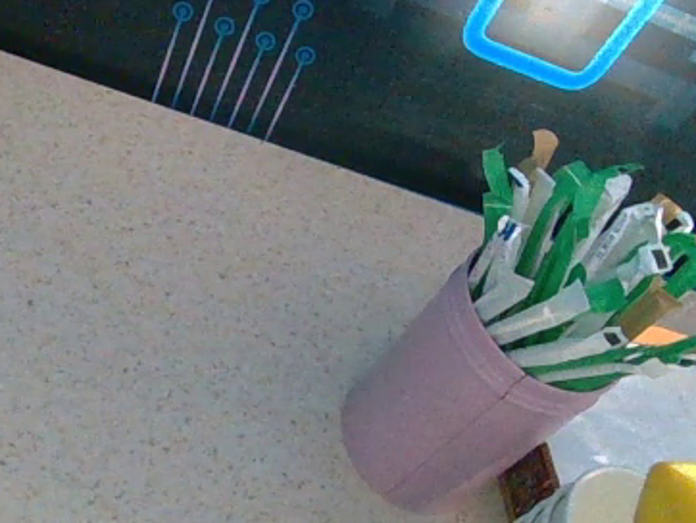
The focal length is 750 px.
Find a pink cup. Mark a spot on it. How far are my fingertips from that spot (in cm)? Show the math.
Where the fingertips would meet: pixel (261, 500), depth ≈ 9.3 cm
Pink cup: pixel (447, 414), depth ≈ 41.8 cm
Forward = object depth - fingertip depth = 41.8 - 9.3 = 32.5 cm
Right of the fingertips ≈ 10.8 cm
Down from the fingertips ≈ 7.1 cm
Straight-line distance = √(forward² + right² + down²) = √(32.5² + 10.8² + 7.1²) = 35.0 cm
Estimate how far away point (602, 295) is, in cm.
33.4
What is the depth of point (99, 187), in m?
0.578
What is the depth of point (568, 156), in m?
0.699
